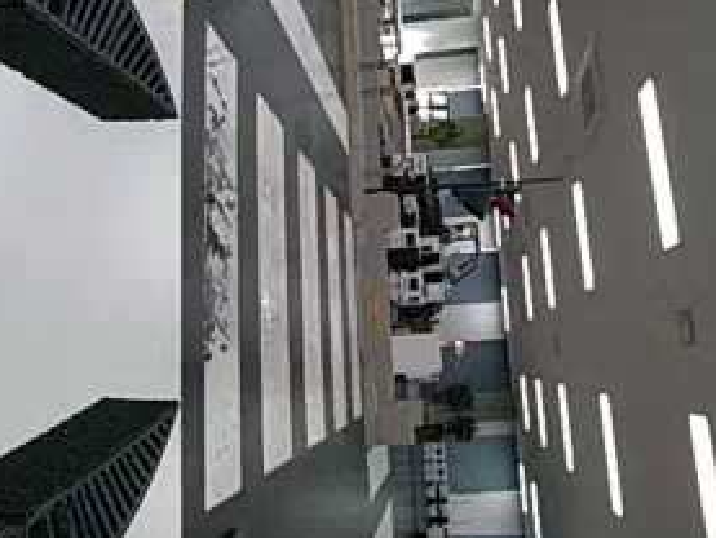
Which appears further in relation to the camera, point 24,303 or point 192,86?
point 192,86

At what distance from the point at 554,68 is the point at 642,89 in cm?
327.6

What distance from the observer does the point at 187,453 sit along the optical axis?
2.240m

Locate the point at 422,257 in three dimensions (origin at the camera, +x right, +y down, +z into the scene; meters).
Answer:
(1.147, -0.209, 9.911)

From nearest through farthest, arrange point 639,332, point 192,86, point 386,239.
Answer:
point 192,86 < point 639,332 < point 386,239

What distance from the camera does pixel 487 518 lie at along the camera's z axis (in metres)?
13.365

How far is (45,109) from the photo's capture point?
1.515 feet

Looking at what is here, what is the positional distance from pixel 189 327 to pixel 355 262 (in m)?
4.312

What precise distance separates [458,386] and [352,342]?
27.592ft

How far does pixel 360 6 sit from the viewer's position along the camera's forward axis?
27.592 feet

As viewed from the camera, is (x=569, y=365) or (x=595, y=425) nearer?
(x=595, y=425)

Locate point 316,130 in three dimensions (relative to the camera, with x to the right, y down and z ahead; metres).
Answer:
(-0.372, -1.259, 5.093)

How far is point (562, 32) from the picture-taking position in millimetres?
6659

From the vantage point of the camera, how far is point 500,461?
13.596 m

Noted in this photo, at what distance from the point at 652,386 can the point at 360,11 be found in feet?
21.294

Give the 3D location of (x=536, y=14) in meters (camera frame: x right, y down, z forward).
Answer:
(2.595, -3.708, 7.969)

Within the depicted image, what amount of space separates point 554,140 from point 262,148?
17.011 ft

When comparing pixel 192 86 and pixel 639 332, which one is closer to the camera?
pixel 192 86

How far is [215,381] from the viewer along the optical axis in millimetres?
2547

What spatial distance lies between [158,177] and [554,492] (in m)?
10.278

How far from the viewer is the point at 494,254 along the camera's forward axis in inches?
556.99

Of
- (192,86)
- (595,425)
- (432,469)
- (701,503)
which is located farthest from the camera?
(432,469)

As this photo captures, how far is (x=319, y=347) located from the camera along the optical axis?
4536mm
